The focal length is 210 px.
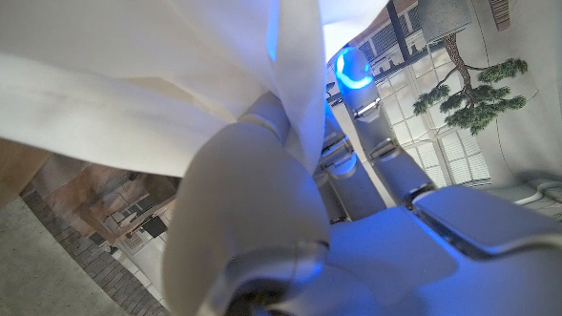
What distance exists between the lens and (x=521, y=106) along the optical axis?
1.432 ft

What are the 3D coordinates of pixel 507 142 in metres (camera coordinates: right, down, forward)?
(0.516, -0.031, 0.484)

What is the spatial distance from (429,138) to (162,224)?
0.812m

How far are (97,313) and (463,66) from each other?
1.357m

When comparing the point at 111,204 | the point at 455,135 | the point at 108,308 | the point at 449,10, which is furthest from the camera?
the point at 108,308

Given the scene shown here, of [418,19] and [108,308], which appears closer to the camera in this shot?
[418,19]

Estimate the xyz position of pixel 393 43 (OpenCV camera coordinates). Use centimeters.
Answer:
(23.3, -21.7, 44.9)

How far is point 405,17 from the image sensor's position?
0.423 metres

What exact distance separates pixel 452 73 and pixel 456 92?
0.137ft

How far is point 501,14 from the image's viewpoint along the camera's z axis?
1.314 ft

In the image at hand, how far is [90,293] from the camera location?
806mm

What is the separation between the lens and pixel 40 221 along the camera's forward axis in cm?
74.8

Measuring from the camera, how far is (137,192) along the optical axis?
0.670 m

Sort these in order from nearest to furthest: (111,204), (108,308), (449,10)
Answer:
(449,10), (111,204), (108,308)

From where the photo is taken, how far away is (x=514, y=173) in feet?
1.671

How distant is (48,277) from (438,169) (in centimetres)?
129.0

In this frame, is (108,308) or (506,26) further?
(108,308)

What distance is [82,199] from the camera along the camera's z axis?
703mm

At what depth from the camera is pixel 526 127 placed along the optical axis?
0.456 meters

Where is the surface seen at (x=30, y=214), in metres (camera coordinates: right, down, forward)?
(-0.893, 0.186, 0.746)

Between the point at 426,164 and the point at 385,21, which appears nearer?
the point at 385,21

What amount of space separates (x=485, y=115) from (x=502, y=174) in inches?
6.28

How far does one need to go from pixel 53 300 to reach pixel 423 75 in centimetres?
129.8
